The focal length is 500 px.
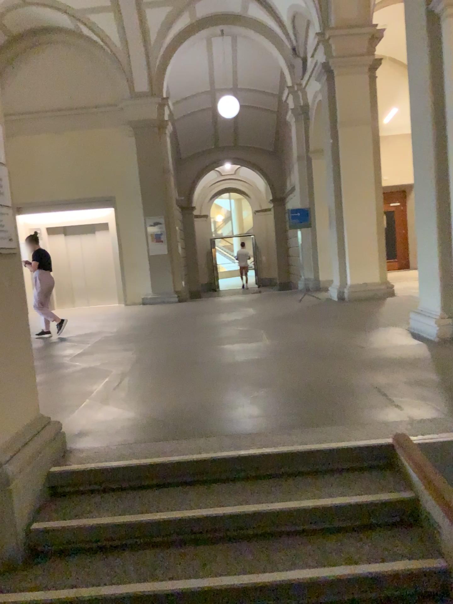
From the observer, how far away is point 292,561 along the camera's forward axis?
2131 mm

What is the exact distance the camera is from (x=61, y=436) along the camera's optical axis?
113 inches

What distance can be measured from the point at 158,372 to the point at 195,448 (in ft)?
6.10

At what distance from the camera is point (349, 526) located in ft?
7.64

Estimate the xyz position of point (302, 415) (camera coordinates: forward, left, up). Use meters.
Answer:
(3.17, -0.47, -0.73)

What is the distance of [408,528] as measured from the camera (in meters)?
2.27

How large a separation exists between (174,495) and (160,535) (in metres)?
0.20

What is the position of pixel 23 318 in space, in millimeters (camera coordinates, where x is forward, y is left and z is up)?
(2711, 1101, -99)

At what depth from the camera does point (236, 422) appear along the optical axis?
313 cm

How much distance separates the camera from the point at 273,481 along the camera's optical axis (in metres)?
2.56

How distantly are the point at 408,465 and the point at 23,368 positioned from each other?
197 cm

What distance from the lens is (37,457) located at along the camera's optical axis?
8.27ft

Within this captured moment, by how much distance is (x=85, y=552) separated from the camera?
2318 millimetres

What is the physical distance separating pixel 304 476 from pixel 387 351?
7.86 feet

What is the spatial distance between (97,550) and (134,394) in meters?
1.68

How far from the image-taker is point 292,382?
13.0ft

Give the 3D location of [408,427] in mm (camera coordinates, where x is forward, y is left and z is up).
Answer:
(2801, -1009, -708)
